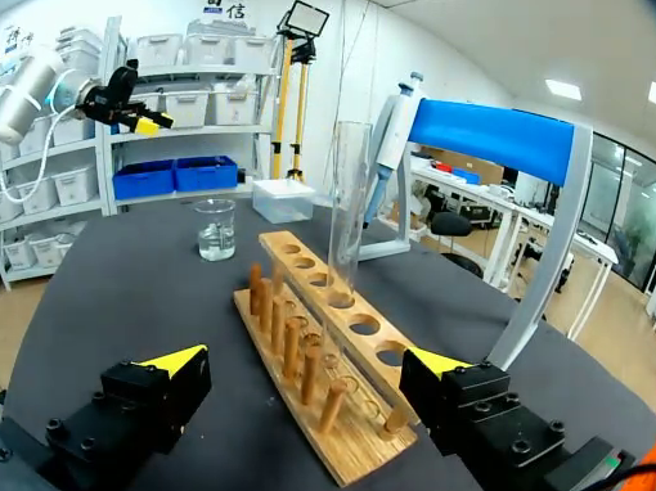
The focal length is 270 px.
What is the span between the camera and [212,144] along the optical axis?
2043mm

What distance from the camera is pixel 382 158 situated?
332 mm

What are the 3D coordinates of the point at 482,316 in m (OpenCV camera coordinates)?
(0.225, 0.099, 0.335)

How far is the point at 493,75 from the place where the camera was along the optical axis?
11.343 ft

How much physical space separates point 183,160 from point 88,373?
6.895ft

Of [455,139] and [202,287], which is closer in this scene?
[455,139]

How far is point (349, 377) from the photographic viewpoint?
0.704ft

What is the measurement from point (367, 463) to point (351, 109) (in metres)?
2.90

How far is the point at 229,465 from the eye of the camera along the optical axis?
5.37 inches

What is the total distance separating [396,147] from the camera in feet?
1.06

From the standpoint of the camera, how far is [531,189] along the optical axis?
4369 mm

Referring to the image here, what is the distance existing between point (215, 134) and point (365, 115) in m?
1.58

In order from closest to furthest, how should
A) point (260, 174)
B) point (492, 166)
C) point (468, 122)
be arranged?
1. point (468, 122)
2. point (260, 174)
3. point (492, 166)

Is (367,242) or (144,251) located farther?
(367,242)

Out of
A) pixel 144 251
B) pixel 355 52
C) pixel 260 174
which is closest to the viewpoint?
pixel 144 251

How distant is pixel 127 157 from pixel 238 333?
223.1 cm

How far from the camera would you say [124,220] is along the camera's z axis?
511 mm

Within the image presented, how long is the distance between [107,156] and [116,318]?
1.60 meters

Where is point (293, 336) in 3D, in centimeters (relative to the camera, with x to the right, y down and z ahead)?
(-2.4, 6.5, 18.7)

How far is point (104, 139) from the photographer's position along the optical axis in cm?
115.2

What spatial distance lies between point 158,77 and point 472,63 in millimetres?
4362

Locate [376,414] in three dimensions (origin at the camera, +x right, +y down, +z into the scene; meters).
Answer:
(0.040, 0.132, 0.181)

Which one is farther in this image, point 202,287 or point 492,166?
point 492,166
